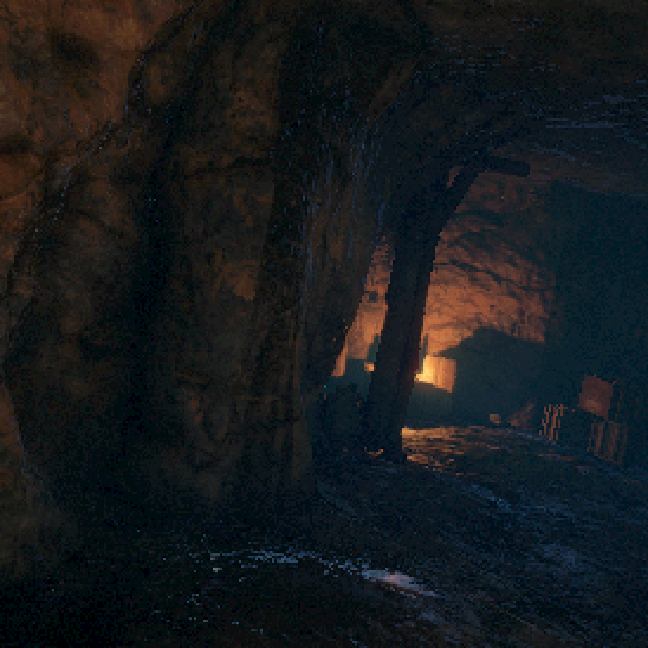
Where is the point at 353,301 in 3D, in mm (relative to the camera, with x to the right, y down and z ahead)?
(289, -288, 9399)

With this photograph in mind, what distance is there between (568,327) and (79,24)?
1186cm

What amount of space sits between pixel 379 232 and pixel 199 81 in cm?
436

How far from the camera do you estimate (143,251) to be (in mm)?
6729

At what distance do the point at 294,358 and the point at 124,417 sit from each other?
163 centimetres

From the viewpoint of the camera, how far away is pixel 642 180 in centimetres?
1254

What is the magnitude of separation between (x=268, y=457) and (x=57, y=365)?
2.04 meters

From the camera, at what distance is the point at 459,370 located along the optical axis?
15332 mm

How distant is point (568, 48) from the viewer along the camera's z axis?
6.94 meters

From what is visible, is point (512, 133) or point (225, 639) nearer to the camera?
point (225, 639)

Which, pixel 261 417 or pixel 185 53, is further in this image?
pixel 261 417

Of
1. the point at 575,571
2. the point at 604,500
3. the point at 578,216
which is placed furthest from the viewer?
the point at 578,216

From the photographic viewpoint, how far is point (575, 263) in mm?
14987

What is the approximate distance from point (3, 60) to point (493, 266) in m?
12.0

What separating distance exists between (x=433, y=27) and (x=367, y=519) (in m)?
4.54

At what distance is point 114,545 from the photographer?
544 cm

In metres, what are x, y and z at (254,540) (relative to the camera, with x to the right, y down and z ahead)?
(-0.60, 1.72, 6.12)

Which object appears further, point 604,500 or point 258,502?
point 604,500

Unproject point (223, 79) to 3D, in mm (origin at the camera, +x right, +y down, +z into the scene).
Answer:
(-868, -2059, 6203)

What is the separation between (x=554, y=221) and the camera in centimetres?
1468

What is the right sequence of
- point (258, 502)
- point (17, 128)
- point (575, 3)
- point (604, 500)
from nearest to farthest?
1. point (17, 128)
2. point (575, 3)
3. point (258, 502)
4. point (604, 500)

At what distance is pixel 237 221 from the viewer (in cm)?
635

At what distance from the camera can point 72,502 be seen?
5838 millimetres
